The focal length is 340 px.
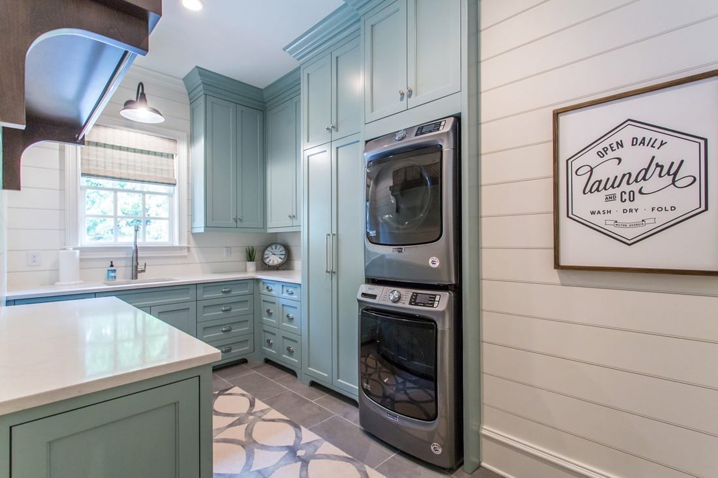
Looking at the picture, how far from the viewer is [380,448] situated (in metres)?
2.00

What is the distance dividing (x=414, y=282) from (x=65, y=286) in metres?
2.70

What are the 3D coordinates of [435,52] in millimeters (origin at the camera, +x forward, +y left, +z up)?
(1870, -424, 1033)

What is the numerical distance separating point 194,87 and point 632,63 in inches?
141

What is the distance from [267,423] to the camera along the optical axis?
2277 millimetres

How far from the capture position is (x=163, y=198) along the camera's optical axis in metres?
3.54

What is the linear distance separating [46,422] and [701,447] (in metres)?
2.02

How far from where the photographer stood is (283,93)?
140 inches

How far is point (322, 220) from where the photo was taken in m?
2.68

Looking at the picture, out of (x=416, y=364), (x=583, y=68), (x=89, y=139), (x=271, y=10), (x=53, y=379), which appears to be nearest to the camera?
(x=53, y=379)

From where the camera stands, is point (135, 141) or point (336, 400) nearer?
point (336, 400)

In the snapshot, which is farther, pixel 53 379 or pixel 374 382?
pixel 374 382

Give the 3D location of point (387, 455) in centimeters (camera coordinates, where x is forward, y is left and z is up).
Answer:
(194, -16, -124)

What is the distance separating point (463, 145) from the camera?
1.76m

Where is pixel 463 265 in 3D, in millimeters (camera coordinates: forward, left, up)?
(1768, -548, -140)

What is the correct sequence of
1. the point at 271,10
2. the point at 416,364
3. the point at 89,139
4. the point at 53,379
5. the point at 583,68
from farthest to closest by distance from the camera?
the point at 89,139
the point at 271,10
the point at 416,364
the point at 583,68
the point at 53,379

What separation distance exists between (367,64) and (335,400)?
244 centimetres

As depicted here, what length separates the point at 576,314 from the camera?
1.54 m

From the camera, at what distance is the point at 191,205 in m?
3.64

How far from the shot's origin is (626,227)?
1403 mm

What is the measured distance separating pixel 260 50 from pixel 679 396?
11.6 feet

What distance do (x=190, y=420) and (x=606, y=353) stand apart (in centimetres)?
161

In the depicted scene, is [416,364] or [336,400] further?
[336,400]
